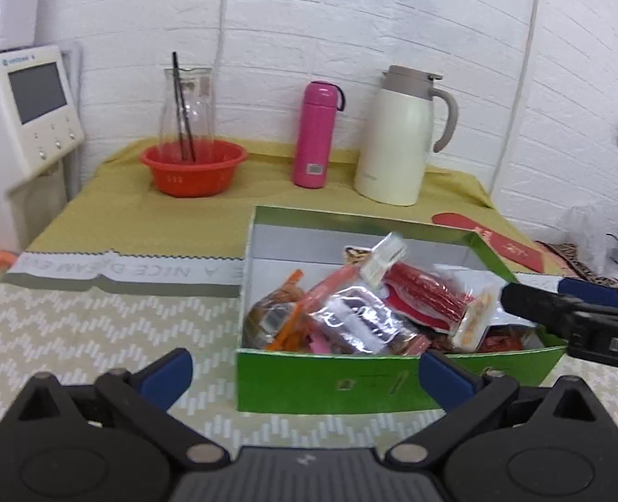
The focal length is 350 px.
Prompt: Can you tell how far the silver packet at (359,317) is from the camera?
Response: 25.5 centimeters

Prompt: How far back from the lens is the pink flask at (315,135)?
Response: 60.6 centimeters

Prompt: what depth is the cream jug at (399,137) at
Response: 58.7 centimeters

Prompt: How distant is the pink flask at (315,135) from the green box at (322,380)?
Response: 48.8 centimeters

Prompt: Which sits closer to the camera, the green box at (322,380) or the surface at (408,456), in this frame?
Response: the surface at (408,456)

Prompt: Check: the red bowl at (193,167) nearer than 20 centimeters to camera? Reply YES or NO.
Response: NO

